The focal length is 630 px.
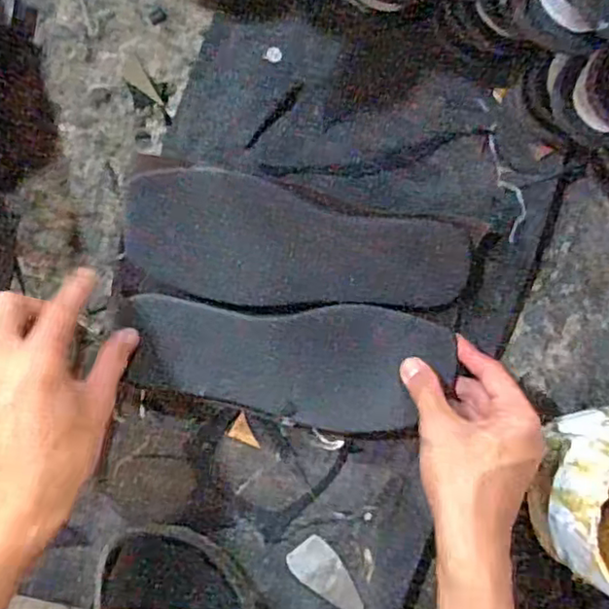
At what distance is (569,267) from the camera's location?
0.51 metres

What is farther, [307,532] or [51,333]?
[307,532]

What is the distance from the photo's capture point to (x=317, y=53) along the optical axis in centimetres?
47.0

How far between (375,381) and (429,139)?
19.1cm

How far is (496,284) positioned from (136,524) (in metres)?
0.32

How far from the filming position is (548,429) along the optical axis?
0.47m

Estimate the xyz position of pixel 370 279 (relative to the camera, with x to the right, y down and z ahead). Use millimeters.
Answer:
(51, -19, 487)

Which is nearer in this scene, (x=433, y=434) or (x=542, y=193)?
(x=433, y=434)

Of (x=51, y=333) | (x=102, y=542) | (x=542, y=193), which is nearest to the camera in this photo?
(x=51, y=333)

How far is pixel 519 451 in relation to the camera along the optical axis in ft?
1.27

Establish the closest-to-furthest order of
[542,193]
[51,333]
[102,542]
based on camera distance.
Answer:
[51,333] → [102,542] → [542,193]

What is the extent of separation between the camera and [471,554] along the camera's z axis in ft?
1.21

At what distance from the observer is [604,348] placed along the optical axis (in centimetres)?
51.1

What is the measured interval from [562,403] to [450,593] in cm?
19.7

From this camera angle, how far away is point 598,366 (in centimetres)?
50.9

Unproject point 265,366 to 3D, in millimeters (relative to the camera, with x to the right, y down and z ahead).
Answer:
(-30, 46, 475)

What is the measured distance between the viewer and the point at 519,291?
50.4 centimetres

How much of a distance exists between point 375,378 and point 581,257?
0.20 m

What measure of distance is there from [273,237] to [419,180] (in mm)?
122

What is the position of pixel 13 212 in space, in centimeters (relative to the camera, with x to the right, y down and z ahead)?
(-20.6, -6.5, 44.7)

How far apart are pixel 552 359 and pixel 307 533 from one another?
236mm

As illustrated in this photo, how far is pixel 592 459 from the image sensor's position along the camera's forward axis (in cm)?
40.5
